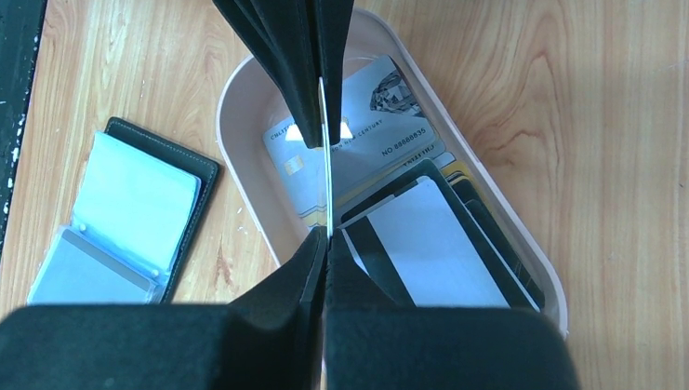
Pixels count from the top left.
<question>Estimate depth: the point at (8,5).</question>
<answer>About 13.4 inches</answer>
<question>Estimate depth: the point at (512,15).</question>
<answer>About 8.1 inches</answer>
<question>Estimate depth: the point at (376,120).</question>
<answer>About 8.4 inches</answer>
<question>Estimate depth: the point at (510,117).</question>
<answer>About 7.8 inches</answer>
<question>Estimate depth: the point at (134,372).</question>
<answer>About 1.2 inches</answer>
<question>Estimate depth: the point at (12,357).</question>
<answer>About 1.2 inches</answer>
